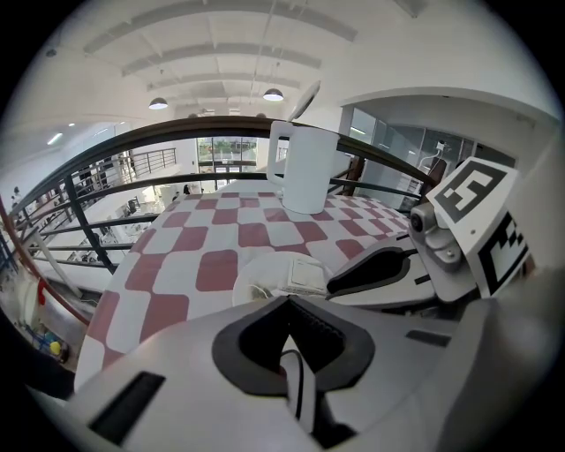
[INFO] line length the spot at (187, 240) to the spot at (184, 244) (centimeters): 1.2
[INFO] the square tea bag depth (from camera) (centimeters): 16.5
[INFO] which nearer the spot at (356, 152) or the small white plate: small white plate
